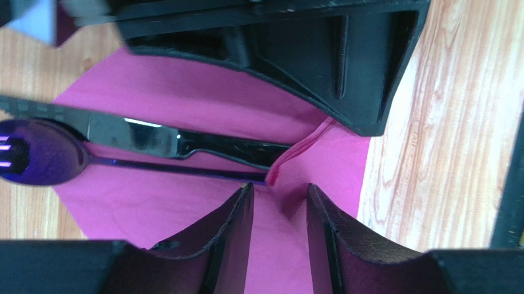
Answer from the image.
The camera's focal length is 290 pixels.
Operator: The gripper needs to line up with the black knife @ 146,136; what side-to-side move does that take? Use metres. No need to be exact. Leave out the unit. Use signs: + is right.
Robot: -0.08
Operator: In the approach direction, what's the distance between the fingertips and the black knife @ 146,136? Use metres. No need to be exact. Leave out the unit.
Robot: 0.03
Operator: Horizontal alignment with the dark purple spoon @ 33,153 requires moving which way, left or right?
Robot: left
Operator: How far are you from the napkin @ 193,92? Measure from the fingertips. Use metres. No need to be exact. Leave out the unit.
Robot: 0.08
